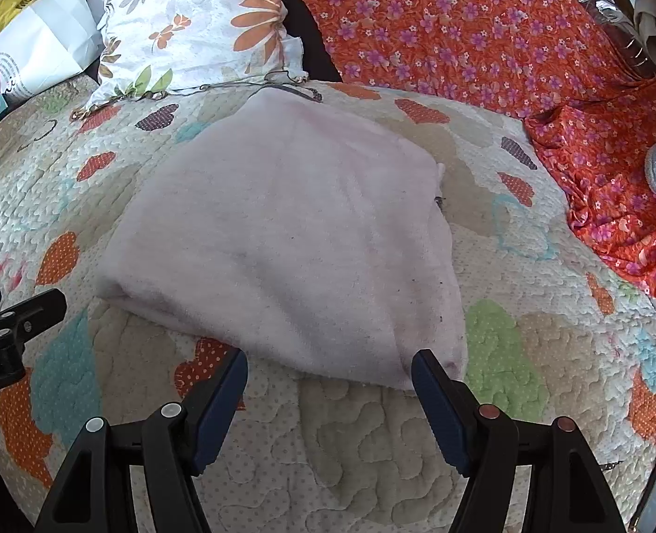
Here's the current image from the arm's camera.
Q1. How far is the quilt located at (381, 444) from me, looking through this camera in mm? Tell me briefly.
A1. 123 millimeters.

Q2. In three-dimensional space, how far apart are the pale pink garment located at (283, 245) and the quilt located at (381, 444) in mm? Tell me briefly.
A2. Around 113 millimeters.

Q3. Depth to the pale pink garment located at (283, 245), please. Measure in mm. Tell me briefly.
A3. The depth is 141 millimeters.

Q4. How far off is the point at (372, 257) from the point at (402, 517) in mm? Tell me briefly.
A4. Close to 139 millimeters.

Q5. From where the camera sits, does the point at (416, 212) lie nearer than the point at (248, 350)? Yes or no?
A5. no

Q6. With the point at (311, 267) as zero, what's the depth of the point at (539, 264) in mm? Tell me briefly.
A6. 93 millimeters, approximately.

Q7. What's the camera's distance to the point at (376, 48) in mm? Tell me briefly.
A7. About 413 millimeters from the camera.

Q8. Give the depth of the point at (402, 517) relative to the camera. Measure in mm. Tell me briefly.
A8. The camera is 100 millimeters from the point at (402, 517).

